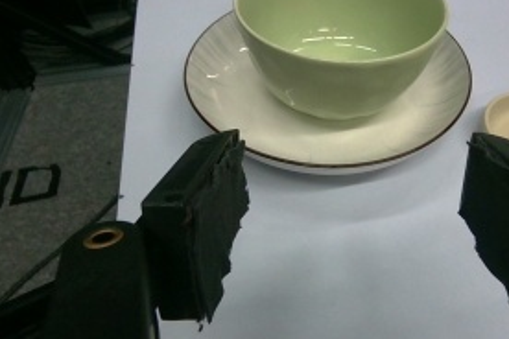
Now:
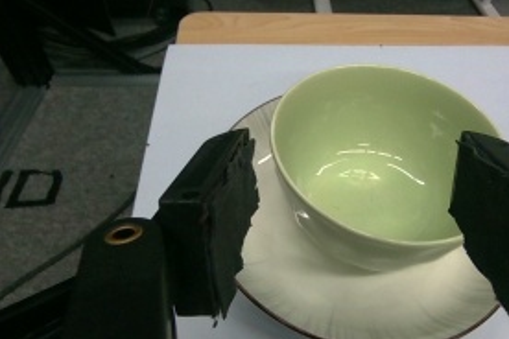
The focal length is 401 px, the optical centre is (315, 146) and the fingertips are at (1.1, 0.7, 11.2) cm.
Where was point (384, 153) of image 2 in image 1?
[345, 37]
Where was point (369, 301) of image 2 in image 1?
[343, 148]
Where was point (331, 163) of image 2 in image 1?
[298, 48]
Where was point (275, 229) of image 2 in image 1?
[254, 109]
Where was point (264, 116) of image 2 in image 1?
[233, 20]
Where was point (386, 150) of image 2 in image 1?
[347, 33]
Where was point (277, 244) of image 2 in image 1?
[256, 119]
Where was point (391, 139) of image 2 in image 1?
[351, 23]
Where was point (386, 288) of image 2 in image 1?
[358, 137]
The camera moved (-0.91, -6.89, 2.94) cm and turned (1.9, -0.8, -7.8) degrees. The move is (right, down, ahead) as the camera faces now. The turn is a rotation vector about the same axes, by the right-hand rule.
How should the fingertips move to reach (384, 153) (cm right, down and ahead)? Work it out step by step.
Match in image 1: (345, 37)
Lens distortion: small
Corrected for the turn = (345, 37) rotated by (-1.9, 0.8, 7.8) degrees = (364, 56)
Disparity in y = 56 - 153 = -97 px
Pixels from centre = 56 - 146 = -90 px
Depth = (focal length · move down - pixels from centre · move ahead) / disparity = (401 · (-6.89) - (-90) · 2.94) / (-97) = (-2762.89 - (-264.6)) / (-97) = -2498.29 / (-97) = 25.8 cm
Right of the camera = (x - centre x) · depth / focal length = (384 - 315) · 25.8 / 401 = 4.4 cm
Down from the camera = (y - centre y) · depth / focal length = (153 - 146) · 25.8 / 401 = 0.5 cm
Offset = (right, down, depth) - fingertips = (4.4, 0.5, 25.8) - (1.1, 0.7, 11.2) = (3.3, -0.2, 14.6) cm
Would closing now pinch that exact spot? no
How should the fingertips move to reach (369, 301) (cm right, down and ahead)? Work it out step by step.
Match in image 1: (343, 148)
Lens distortion: small
Corrected for the turn = (343, 148) rotated by (-1.9, 0.8, 7.8) degrees = (347, 165)
Disparity in y = 165 - 301 = -136 px
Pixels from centre = 165 - 146 = 19 px
Depth = (focal length · move down - pixels from centre · move ahead) / disparity = (401 · (-6.89) - 19 · 2.94) / (-136) = (-2762.89 - 55.86) / (-136) = -2818.75 / (-136) = 20.7 cm
Right of the camera = (x - centre x) · depth / focal length = (369 - 315) · 20.7 / 401 = 2.8 cm
Down from the camera = (y - centre y) · depth / focal length = (301 - 146) · 20.7 / 401 = 8.0 cm
Offset = (right, down, depth) - fingertips = (2.8, 8.0, 20.7) - (1.1, 0.7, 11.2) = (1.7, 7.3, 9.5) cm
Would closing now pinch that exact spot? no
